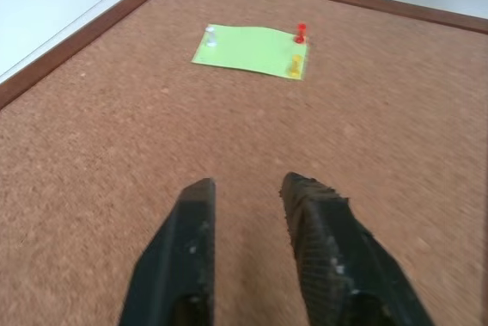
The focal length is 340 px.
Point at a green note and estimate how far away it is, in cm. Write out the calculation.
Location: (254, 49)
Opposite edges: (201, 40), (306, 57)
Apparent size = √((306 - 201)² + (57 - 40)²) = 106 px
Real size ≈ 7.7 cm
Depth = focal length × real size / apparent size = 340 × 7.7 / 106 = 24.7 cm
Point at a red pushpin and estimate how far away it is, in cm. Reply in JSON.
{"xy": [301, 39], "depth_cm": 23.8}
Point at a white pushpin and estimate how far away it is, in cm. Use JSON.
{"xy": [210, 41], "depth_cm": 24.4}
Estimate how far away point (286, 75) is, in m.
0.217
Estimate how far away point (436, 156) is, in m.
0.173
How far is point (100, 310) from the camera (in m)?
0.129
